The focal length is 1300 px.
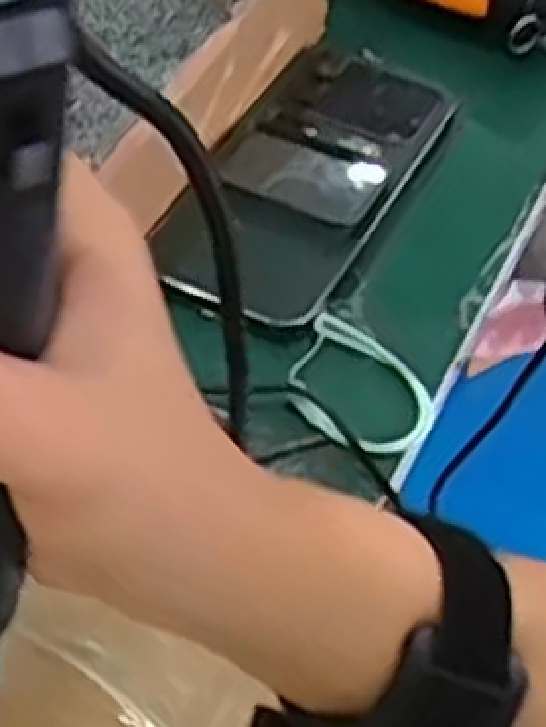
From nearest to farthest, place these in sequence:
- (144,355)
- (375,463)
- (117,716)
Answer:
(144,355)
(117,716)
(375,463)

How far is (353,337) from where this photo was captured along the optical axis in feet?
1.733

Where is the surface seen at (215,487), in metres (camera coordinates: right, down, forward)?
(-0.011, 0.025, 0.260)

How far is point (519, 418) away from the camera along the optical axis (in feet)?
5.212

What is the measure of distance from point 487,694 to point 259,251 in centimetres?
27.7

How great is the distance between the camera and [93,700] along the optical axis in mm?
425

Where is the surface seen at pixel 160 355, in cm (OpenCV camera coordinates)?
(-2.2, -0.1, 25.5)

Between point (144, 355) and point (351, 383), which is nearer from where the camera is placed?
point (144, 355)

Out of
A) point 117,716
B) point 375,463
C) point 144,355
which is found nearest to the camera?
point 144,355

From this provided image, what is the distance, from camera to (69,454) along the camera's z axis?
8.96 inches

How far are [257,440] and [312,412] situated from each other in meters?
0.024

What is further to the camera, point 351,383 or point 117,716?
point 351,383

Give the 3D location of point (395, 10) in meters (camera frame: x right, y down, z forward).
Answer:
(0.057, -0.164, 0.647)

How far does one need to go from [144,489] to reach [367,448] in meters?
0.254

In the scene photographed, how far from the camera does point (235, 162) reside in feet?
1.918

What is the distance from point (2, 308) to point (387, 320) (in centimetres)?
32.0

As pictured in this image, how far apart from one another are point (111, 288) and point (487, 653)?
12.9cm

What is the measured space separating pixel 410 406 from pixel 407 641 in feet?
0.704

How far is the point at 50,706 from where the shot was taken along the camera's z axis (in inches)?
16.74

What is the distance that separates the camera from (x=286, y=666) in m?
0.296

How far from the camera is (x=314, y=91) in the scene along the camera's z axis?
60.9 cm

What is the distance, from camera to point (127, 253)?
0.844ft
